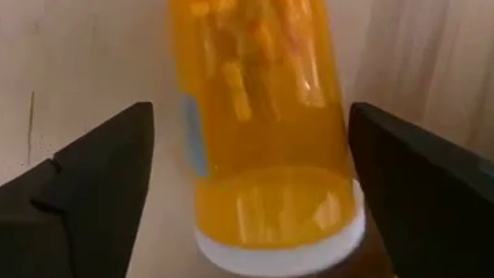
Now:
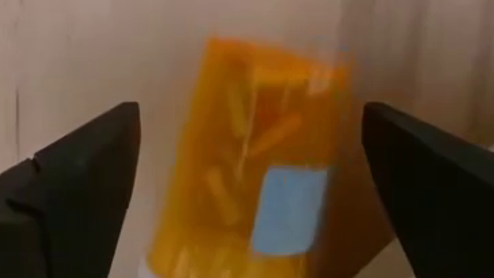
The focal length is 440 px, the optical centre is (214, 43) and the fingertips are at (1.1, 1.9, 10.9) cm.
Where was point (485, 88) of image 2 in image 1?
[484, 113]
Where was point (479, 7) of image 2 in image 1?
[491, 34]
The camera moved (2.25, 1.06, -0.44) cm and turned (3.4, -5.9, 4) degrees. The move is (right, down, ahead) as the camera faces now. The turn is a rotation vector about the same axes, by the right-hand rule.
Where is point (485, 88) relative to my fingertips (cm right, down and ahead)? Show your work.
Match in image 1: (484, 113)
Lens distortion: small
Corrected for the turn = (484, 113) rotated by (-3.4, 5.9, -4) degrees = (560, 124)
Disparity in x = 560 - 485 = 75 px
Pixels from centre = 560 - 214 = 346 px
Depth = (focal length * move right - pixels from centre * move ahead) / disparity = (440 * 2.25 - 346 * (-0.44)) / 75 = (990 - (-152.24)) / 75 = 1142.24 / 75 = 15.2 cm
Right of the camera = (x - centre x) * depth / focal length = (485 - 214) * 15.2 / 440 = 9.4 cm
Down from the camera = (y - centre y) * depth / focal length = (88 - 43) * 15.2 / 440 = 1.6 cm
Offset = (right, down, depth) - fingertips = (9.4, 1.6, 15.2) - (1.1, 1.9, 10.9) = (8.3, -0.3, 4.3) cm
If I closed now, would that point be between the fingertips? no
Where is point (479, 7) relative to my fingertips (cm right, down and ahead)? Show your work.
Match in image 1: (491, 34)
Lens distortion: small
Corrected for the turn = (491, 34) rotated by (-3.4, 5.9, -4) degrees = (558, 38)
Disparity in x = 558 - 479 = 79 px
Pixels from centre = 558 - 214 = 344 px
Depth = (focal length * move right - pixels from centre * move ahead) / disparity = (440 * 2.25 - 344 * (-0.44)) / 79 = (990 - (-151.36)) / 79 = 1141.36 / 79 = 14.4 cm
Right of the camera = (x - centre x) * depth / focal length = (479 - 214) * 14.4 / 440 = 8.7 cm
Down from the camera = (y - centre y) * depth / focal length = (7 - 43) * 14.4 / 440 = -1.2 cm
Offset = (right, down, depth) - fingertips = (8.7, -1.2, 14.4) - (1.1, 1.9, 10.9) = (7.6, -3.1, 3.5) cm
If I closed now, would that point be between the fingertips? no
